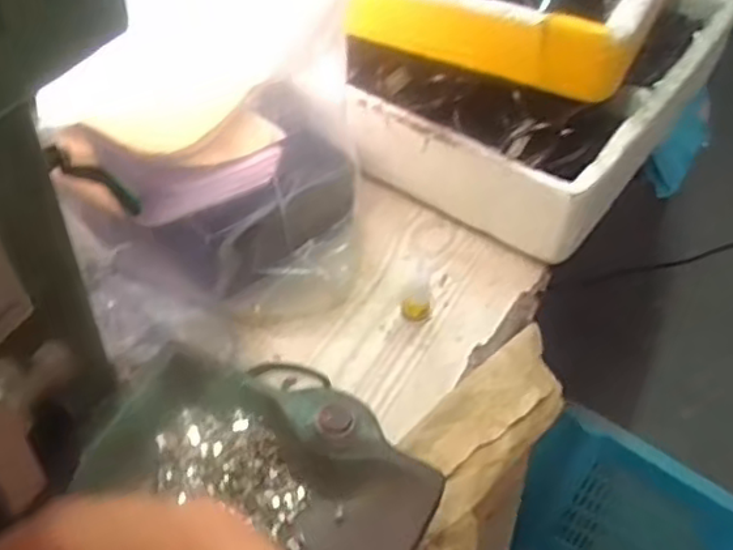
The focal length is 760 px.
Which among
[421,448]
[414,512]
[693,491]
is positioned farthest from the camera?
[693,491]

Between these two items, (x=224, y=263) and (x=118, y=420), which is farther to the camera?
(x=224, y=263)

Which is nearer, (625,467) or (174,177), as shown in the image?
(174,177)

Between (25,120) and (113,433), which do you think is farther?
(113,433)

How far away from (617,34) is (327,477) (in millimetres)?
396

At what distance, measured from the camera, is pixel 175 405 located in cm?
45.2

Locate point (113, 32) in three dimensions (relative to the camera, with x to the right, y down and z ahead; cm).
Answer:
(-9.1, -8.7, 26.6)

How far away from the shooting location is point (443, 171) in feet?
2.069

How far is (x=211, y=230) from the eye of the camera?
517mm

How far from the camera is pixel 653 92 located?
67.9cm

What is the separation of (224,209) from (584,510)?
2.628 feet

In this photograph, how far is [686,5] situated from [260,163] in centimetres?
53.1

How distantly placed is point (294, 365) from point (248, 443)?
4.79 inches

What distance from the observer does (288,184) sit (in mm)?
551

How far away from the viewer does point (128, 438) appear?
17.00 inches

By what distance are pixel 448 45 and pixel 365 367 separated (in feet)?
0.921

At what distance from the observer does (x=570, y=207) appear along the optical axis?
0.583 meters

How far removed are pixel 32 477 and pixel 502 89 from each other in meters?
0.572

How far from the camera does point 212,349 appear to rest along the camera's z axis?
0.544 metres

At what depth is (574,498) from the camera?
1.107 m

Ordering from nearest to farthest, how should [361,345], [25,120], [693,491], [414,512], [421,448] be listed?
[25,120] → [414,512] → [421,448] → [361,345] → [693,491]

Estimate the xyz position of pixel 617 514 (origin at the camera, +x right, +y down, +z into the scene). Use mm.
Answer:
(336, 322, 1049)

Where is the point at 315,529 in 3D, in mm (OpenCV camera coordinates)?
(-28, 138, 414)
